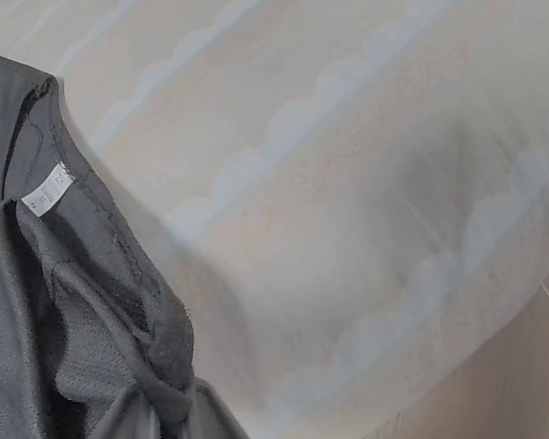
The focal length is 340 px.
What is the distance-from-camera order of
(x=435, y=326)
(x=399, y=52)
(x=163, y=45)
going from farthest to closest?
(x=163, y=45) → (x=399, y=52) → (x=435, y=326)

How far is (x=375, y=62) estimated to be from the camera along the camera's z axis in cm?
13.9

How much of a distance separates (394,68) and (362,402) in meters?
0.125

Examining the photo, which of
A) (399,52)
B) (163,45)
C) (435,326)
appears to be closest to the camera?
(435,326)

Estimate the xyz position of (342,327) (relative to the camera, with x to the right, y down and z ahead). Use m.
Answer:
(0.024, 0.035, 0.115)

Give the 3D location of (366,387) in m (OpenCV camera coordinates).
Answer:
(0.033, 0.055, 0.111)

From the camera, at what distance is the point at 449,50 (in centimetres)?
13.5

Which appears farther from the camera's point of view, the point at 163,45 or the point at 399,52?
the point at 163,45

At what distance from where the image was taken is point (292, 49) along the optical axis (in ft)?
0.488

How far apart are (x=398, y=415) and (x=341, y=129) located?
10.4cm

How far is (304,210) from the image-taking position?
5.01 inches

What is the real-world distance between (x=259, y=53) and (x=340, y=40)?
3.8cm

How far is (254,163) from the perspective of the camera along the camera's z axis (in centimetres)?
13.5

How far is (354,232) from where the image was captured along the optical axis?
0.402 ft

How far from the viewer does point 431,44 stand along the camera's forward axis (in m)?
0.137

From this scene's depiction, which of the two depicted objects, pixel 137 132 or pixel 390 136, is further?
pixel 137 132

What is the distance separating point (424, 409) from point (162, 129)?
15.4cm

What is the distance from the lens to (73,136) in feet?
0.528

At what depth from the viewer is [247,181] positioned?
13.4 cm

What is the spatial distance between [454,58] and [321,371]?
0.432 feet

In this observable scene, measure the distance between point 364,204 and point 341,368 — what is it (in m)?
0.056

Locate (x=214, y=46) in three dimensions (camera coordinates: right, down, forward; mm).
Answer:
(-26, -87, 158)

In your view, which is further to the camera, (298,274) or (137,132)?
(137,132)
